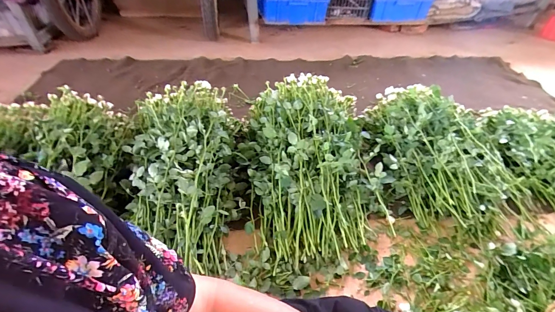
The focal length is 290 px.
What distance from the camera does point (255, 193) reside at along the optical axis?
2.872 ft

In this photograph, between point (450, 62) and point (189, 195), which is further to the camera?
point (450, 62)

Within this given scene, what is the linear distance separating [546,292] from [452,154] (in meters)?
0.40

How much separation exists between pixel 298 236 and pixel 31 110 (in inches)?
34.45

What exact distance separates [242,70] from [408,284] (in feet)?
3.90

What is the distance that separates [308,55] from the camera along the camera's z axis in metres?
1.95

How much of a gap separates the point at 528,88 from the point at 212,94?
5.213ft

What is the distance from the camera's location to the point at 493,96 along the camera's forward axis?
4.610 feet

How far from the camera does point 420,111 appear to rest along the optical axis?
96.2 centimetres

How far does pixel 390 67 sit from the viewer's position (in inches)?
60.74

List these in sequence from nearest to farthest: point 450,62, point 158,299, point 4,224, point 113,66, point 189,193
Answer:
point 4,224 → point 158,299 → point 189,193 → point 113,66 → point 450,62

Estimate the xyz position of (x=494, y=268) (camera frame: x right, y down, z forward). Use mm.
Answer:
(561, 292, 743)

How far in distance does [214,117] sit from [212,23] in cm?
94.8

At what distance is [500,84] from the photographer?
4.878 ft

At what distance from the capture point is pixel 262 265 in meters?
0.76

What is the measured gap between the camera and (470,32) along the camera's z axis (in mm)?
1959

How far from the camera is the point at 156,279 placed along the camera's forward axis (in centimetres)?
25.4

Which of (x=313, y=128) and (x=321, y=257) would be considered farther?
(x=313, y=128)

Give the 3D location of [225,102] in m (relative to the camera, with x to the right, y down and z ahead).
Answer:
(-0.198, -0.203, 1.089)

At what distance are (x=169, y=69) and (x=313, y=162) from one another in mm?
990

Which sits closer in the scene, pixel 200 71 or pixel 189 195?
pixel 189 195

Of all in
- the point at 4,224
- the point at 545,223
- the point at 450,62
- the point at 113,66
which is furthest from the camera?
the point at 450,62

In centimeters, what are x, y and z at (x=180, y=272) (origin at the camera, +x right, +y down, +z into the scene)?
(-10.0, 12.1, 29.9)
